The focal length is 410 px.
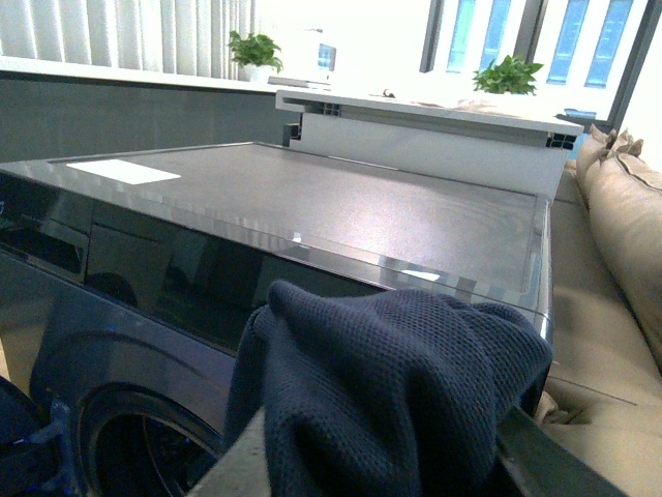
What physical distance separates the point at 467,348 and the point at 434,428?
0.046 ft

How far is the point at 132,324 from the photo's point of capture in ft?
1.318

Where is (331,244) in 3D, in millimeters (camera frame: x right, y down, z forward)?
(0, -7, 358)

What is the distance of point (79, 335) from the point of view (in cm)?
45.2

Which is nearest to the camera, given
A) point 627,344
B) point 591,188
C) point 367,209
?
point 367,209

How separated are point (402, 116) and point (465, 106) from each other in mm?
124

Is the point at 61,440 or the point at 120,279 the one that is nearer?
the point at 120,279

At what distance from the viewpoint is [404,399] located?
61 mm

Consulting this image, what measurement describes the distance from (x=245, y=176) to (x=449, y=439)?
57.2cm

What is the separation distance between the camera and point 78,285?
42.9 cm

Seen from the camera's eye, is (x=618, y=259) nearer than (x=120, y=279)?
No

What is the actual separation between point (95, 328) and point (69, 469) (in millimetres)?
259

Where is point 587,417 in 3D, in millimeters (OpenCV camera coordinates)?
(269, 173, 429)

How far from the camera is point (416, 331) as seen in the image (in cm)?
6.9

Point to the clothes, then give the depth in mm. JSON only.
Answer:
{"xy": [403, 361], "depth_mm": 62}

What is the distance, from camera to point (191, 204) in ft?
1.405

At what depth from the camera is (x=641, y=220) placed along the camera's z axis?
666 mm

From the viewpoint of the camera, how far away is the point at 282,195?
0.518m
